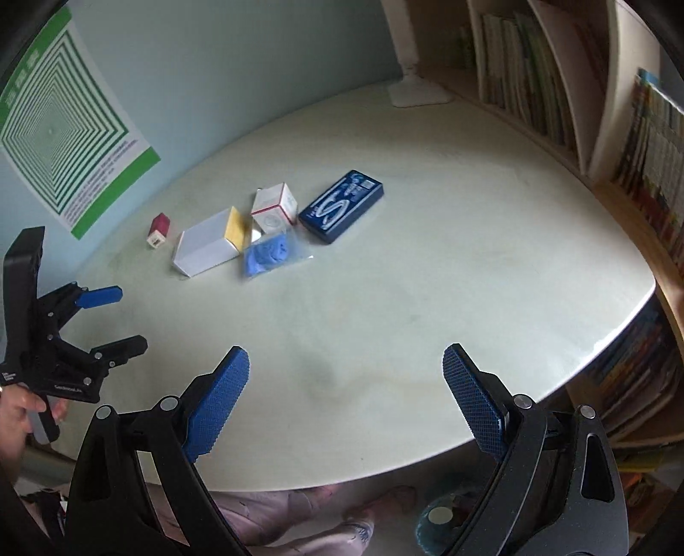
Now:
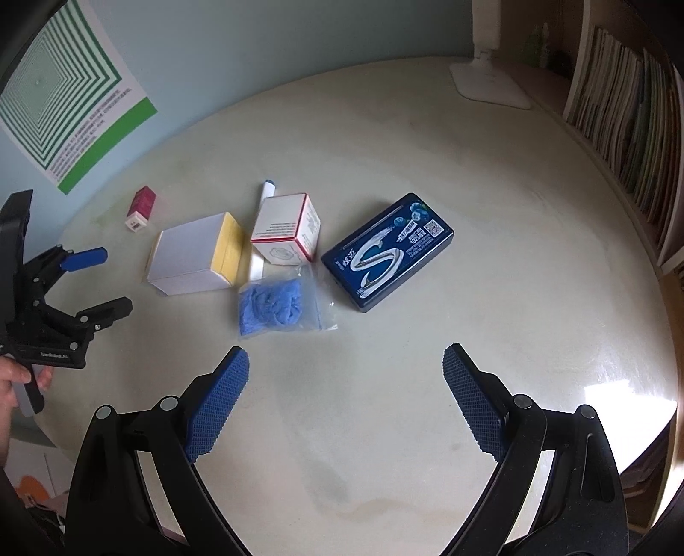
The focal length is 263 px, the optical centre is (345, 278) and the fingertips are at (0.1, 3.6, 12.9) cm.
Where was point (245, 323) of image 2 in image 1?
[250, 267]
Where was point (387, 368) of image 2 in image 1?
[350, 272]
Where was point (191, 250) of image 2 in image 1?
[208, 233]
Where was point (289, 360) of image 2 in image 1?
[281, 285]
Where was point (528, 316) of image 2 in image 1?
[452, 222]
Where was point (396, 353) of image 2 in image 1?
[355, 262]
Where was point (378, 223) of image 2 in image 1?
[331, 189]
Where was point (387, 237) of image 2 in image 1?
[338, 195]
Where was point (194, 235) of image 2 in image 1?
[209, 224]
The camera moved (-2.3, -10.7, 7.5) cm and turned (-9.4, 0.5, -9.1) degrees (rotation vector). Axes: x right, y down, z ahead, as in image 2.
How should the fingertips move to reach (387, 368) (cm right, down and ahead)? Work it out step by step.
In image 1: (350, 272)
Lens distortion: small
With the camera's turn undone = (350, 272) rotated by (9.4, -0.5, 9.1) degrees = (352, 229)
Shift in y = 229 - 368 = -139 px
Pixels from centre = 229 - 278 = -49 px
Depth = (focal length · move down - pixels from centre · move ahead) / shift = (263 · (-10.7) - (-49) · 7.5) / (-139) = (-2814.1 - (-367.5)) / (-139) = -2446.6 / (-139) = 17.6 cm
Right of the camera ≈ 3.0 cm
Down from the camera ≈ 6.4 cm
Offset = (right, down, depth) - fingertips = (3.0, 6.4, 17.6) - (0.1, 3.6, 12.9) = (2.9, 2.8, 4.7) cm
Would closing now pinch that exact spot? no
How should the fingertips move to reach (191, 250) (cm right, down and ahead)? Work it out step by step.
In image 1: (208, 233)
Lens distortion: too large to triangulate
Depth ≈ 20.4 cm
Right of the camera ≈ -13.8 cm
Down from the camera ≈ -2.5 cm
Offset = (right, down, depth) - fingertips = (-13.8, -2.5, 20.4) - (0.1, 3.6, 12.9) = (-13.9, -6.1, 7.5) cm
Would closing now pinch that exact spot? no
